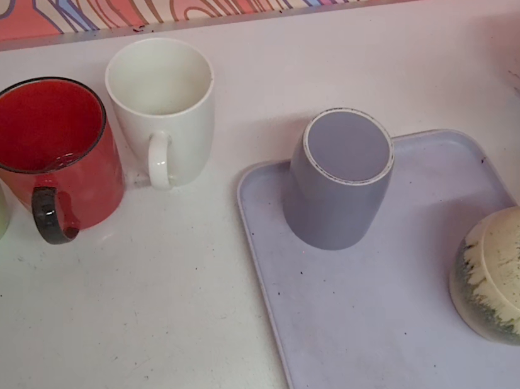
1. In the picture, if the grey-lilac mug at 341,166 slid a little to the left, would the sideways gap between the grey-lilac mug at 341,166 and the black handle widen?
No.
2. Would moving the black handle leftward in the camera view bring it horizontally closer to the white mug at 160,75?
No.
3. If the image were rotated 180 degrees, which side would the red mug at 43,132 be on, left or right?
Right.
